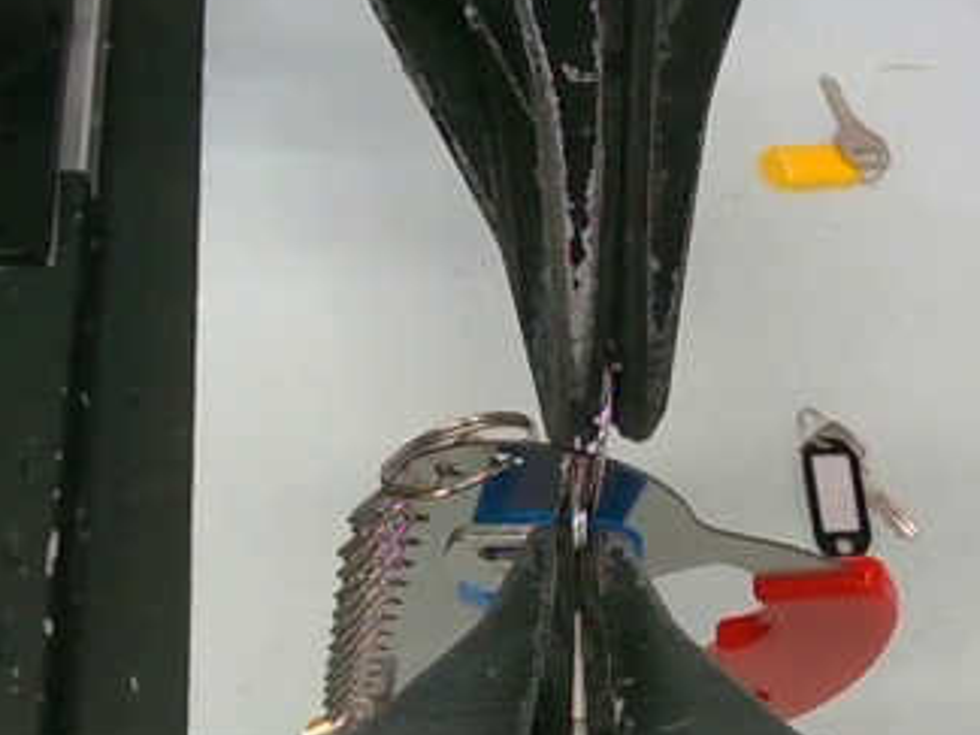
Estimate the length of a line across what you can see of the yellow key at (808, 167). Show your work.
True span ≈ 4.4 cm
Opposite edges: (760, 170), (857, 165)
Apparent span = √((857 - 760)² + (170 - 165)²) = 97 px
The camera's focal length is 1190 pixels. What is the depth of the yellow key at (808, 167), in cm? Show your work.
Distance from the camera = focal length × true span / apparent span = 1190 × 4.4 / 97 = 54.0 cm
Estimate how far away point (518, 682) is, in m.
0.094
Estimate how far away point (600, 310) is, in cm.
14.3
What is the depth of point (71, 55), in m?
0.458
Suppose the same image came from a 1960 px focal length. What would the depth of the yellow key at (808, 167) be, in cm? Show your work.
Distance from the camera = focal length × true span / apparent span = 1960 × 4.4 / 97 = 88.9 cm
